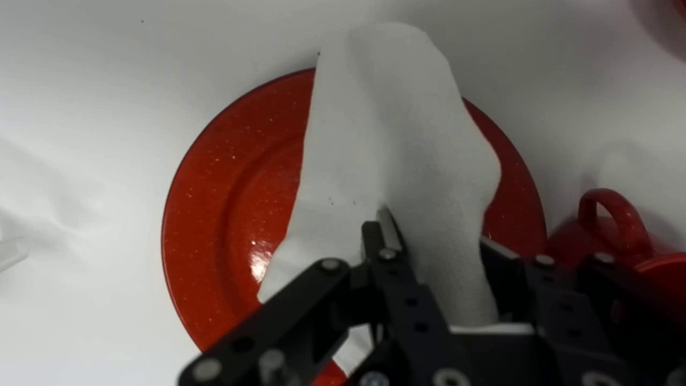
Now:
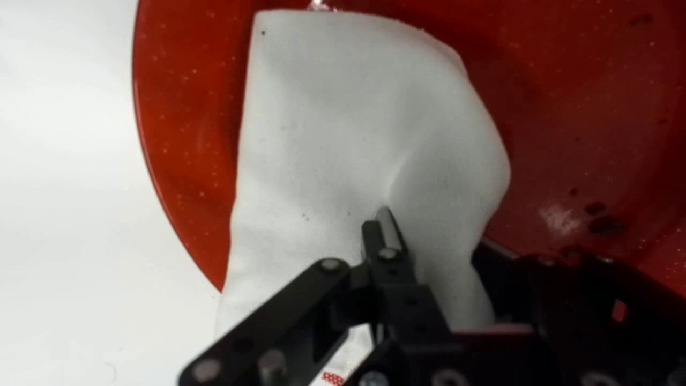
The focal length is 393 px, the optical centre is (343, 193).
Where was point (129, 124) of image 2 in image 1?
[159, 281]
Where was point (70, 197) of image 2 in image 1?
[124, 336]
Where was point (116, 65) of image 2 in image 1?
[147, 248]
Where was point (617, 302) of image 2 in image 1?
on the gripper
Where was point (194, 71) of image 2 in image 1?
[195, 249]
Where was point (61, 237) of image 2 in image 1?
[119, 365]
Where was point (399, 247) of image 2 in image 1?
on the gripper
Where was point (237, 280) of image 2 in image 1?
hidden
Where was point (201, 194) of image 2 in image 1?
[210, 318]
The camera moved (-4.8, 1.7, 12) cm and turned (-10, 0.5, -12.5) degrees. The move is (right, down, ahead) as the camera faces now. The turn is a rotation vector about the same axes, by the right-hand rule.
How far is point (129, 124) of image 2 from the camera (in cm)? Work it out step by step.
Match in image 1: (159, 281)
Lens distortion: small
Corrected for the turn = (159, 281) rotated by (10, -0.5, 12.5) degrees = (150, 170)
Disparity in y = 170 − 124 = 46 px
Pixels from centre = 170 − 193 = -23 px
Depth = (focal length × move down − pixels from centre × move ahead) / disparity = (393 × 1.7 − (-23) × 12) / 46 = (668.1 − (-276)) / 46 = 944.1 / 46 = 20.5 cm
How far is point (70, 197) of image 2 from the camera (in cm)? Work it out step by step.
Match in image 1: (124, 336)
Lens distortion: small
Corrected for the turn = (124, 336) rotated by (10, -0.5, 12.5) degrees = (110, 215)
Disparity in x = 110 − 70 = 40 px
Pixels from centre = 110 − 343 = -233 px
Depth = (focal length × move right − pixels from centre × move ahead) / disparity = (393 × (-4.8) − (-233) × 12) / 40 = (-1886.4 − (-2796)) / 40 = 909.6 / 40 = 22.7 cm
